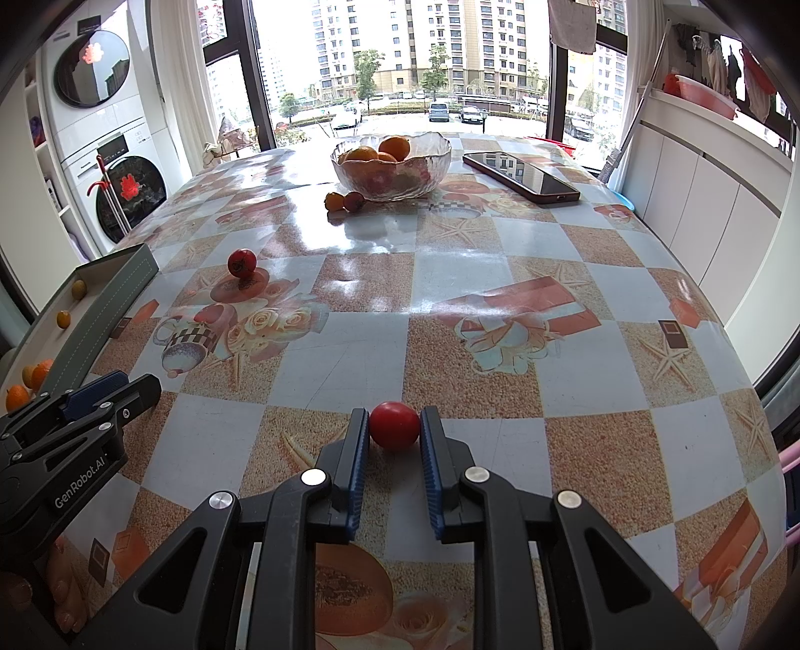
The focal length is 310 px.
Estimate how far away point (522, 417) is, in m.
0.13
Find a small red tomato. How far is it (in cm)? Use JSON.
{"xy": [393, 420], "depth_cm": 11.2}
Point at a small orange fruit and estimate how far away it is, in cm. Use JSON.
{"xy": [395, 145], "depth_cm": 29.4}
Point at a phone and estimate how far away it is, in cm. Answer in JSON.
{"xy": [526, 179], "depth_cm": 29.3}
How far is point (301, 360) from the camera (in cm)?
15.9
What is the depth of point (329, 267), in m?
0.21
